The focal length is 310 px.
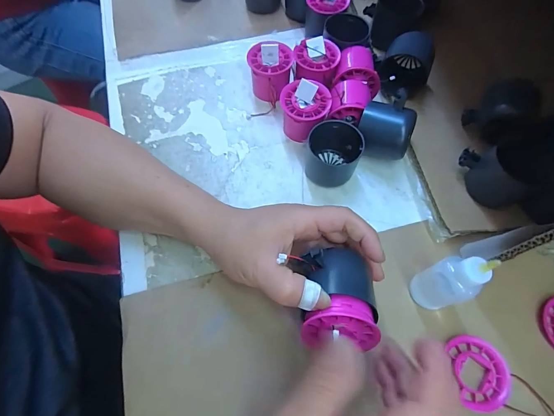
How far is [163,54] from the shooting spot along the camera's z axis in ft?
1.442

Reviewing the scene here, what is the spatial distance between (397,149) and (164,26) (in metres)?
0.392

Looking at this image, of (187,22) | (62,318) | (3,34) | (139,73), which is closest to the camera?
(62,318)

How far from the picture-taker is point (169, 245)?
32.5cm

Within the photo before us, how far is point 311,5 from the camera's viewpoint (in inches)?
16.17

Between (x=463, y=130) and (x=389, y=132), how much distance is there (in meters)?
0.121

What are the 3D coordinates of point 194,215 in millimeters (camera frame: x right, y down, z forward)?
(-72, 6, 271)

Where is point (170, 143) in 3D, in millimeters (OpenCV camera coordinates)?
(-130, -78, 380)

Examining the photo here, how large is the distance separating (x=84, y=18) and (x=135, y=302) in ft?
2.520

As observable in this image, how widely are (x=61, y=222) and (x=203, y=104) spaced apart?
1.511 ft

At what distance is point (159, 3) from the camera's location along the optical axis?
501mm

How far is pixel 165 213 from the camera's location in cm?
28.0

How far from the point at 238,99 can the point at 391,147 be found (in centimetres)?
20.1

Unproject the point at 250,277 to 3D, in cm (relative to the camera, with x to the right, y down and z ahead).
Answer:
(-2.1, 5.3, 23.7)

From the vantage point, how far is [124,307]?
11.60 inches

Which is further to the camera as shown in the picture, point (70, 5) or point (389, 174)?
point (70, 5)

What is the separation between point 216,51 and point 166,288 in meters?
0.334

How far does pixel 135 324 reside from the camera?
28.6 cm

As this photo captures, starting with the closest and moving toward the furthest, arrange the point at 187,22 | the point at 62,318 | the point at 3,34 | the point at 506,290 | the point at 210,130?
the point at 62,318 < the point at 506,290 < the point at 210,130 < the point at 187,22 < the point at 3,34

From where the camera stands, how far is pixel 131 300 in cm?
29.7

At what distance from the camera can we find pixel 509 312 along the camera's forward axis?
0.302 m

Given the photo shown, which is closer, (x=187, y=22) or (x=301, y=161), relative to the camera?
(x=301, y=161)
